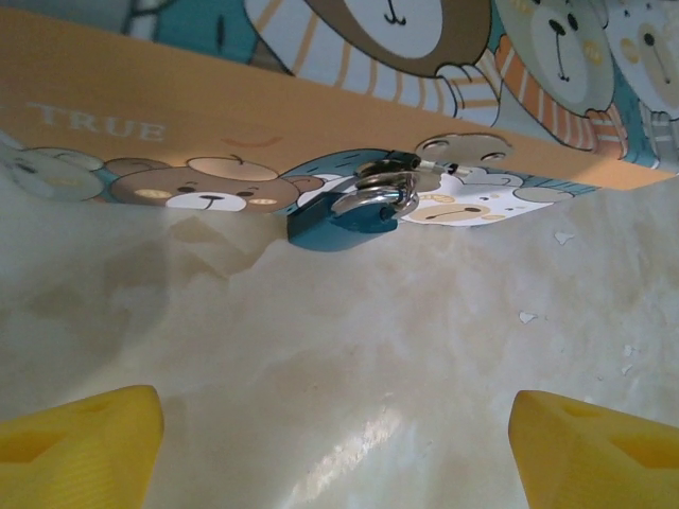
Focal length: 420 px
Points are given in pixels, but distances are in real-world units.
Tell me how far it is between the spot at pixel (453, 256) and the spot at pixel (366, 457).
=> Approx. 81 millimeters
Work out how far the spot at pixel (366, 457) is from the camera's viewpoint.
=> Approx. 131 millimeters
If I'm looking through this camera, how far away is the spot at pixel (51, 193)?
=> Approx. 97 millimeters
What's the straight distance from the spot at pixel (594, 79) over to the spot at pixel (51, 193)?
=> Approx. 130 millimeters
need distance the spot at pixel (634, 318) to the spot at pixel (545, 259)
=> Approx. 79 millimeters
